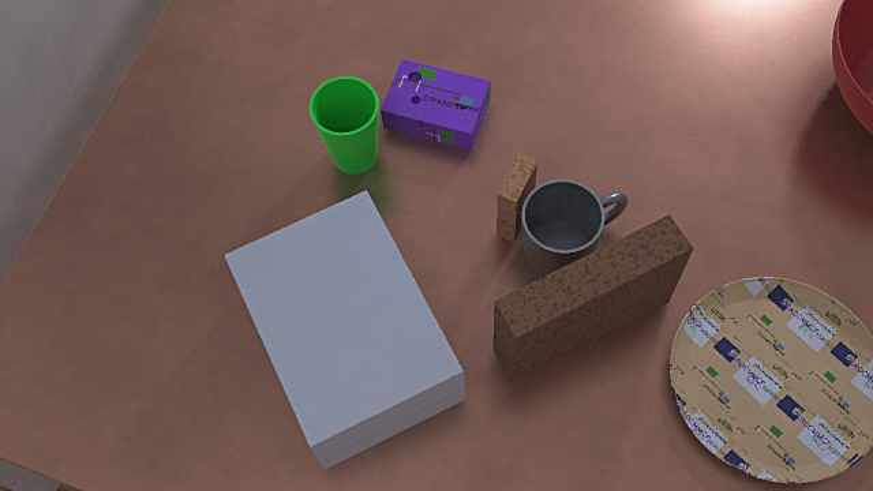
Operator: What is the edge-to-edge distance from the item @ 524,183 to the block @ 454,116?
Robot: 70 mm
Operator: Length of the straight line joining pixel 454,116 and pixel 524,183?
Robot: 136 mm
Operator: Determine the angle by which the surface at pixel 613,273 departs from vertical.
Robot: 90 degrees
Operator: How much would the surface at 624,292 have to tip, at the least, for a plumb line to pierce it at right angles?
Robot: 90 degrees
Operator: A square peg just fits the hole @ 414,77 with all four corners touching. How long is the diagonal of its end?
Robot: 14 mm
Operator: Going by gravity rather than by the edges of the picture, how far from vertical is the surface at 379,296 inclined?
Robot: 90 degrees
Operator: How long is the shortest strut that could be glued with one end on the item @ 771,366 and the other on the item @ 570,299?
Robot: 21 mm
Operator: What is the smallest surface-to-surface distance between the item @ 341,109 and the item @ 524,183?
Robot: 139 mm
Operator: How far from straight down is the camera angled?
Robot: 25 degrees
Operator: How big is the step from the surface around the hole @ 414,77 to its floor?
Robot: 8 mm
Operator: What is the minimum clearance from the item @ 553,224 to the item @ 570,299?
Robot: 24 mm
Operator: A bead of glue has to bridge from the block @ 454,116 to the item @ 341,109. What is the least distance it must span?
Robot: 16 mm
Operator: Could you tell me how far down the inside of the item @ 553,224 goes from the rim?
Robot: 70 mm
